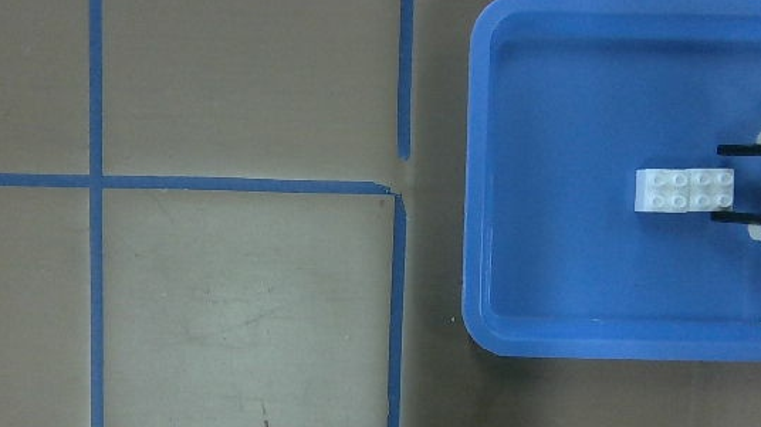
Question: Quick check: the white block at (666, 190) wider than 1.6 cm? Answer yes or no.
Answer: Yes.

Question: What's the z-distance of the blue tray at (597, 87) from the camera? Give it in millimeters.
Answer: Approx. 503 mm.

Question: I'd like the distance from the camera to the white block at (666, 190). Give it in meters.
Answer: Approx. 0.489 m.

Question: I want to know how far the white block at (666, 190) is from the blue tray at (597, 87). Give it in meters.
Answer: Approx. 0.094 m.

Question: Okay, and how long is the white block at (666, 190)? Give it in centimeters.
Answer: Approx. 6.9 cm.

